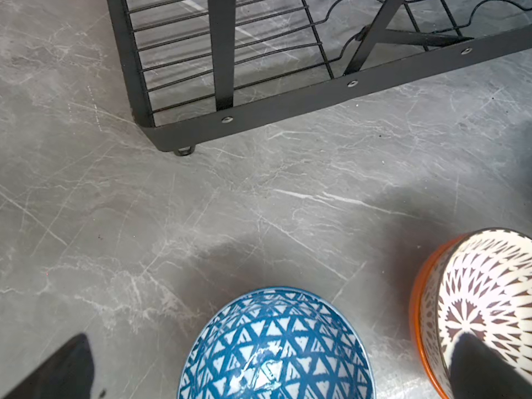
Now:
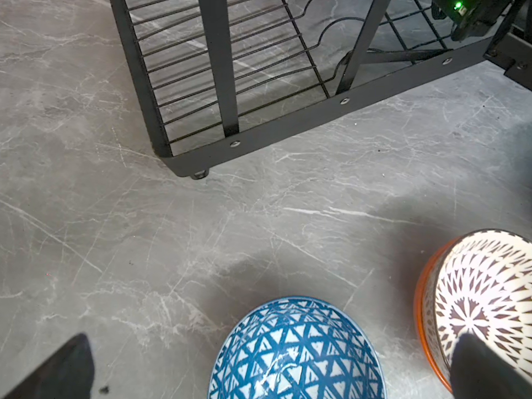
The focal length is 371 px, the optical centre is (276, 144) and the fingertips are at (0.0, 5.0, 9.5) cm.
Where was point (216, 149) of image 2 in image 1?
[205, 122]
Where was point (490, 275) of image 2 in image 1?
[491, 277]
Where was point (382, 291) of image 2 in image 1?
[374, 286]
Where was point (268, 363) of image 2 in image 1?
[247, 357]
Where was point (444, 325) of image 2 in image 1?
[440, 327]
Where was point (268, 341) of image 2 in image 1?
[248, 333]
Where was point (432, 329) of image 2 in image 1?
[432, 332]
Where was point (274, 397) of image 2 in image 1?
[251, 393]
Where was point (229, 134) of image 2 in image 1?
[221, 108]
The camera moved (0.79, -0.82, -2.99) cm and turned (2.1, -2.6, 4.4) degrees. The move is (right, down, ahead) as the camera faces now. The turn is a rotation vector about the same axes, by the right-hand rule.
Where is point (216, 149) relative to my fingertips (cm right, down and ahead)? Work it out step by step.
Same point in image 1: (205, 122)
Lens distortion: small, but non-square pixels can throw off triangulation
Depth ≈ 28.8 cm
Right of the camera = (x - centre x) × depth / focal length = (216 - 276) × 28.8 / 371 = -4.7 cm
Down from the camera = (y - centre y) × depth / focal length = (149 - 144) × 28.8 / 371 = 0.4 cm
From the fingertips = (right, down, depth) - fingertips = (-4.7, 0.4, 28.8) - (0.0, 5.0, 9.5) = (-4.7, -4.6, 19.3) cm
Would closing now pinch that exact spot? no
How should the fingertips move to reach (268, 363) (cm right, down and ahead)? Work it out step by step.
Same point in image 1: (247, 357)
Lens distortion: small, but non-square pixels can throw off triangulation
Depth ≈ 28.4 cm
Right of the camera ≈ -0.6 cm
Down from the camera ≈ 15.7 cm
From the fingertips = (right, down, depth) - fingertips = (-0.6, 15.7, 28.4) - (0.0, 5.0, 9.5) = (-0.6, 10.7, 18.9) cm
Would closing now pinch that exact spot? no
